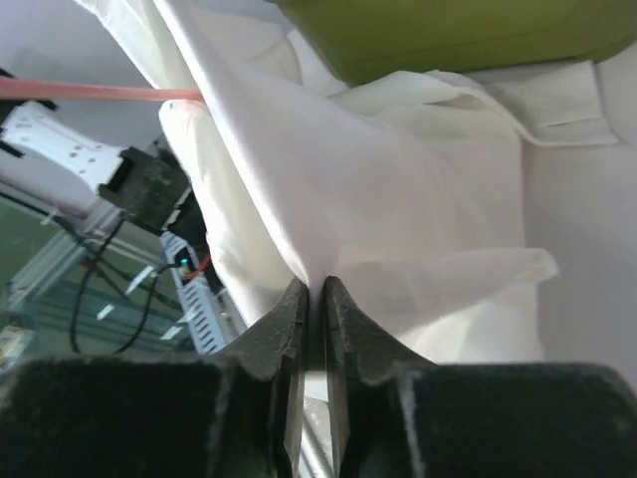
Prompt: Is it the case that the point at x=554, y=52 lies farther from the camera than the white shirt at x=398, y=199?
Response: Yep.

